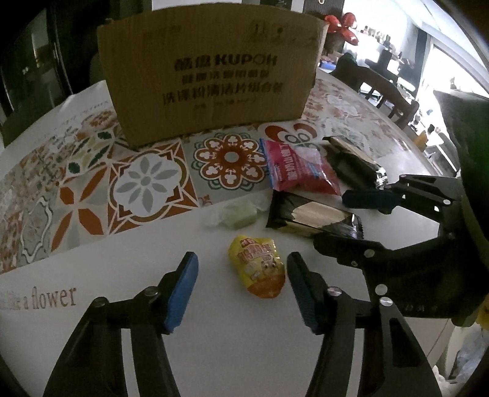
Of the patterned mat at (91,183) and the tabletop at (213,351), the one nearer the lens is the tabletop.
For the yellow snack pouch, the width is 1.2 inches.
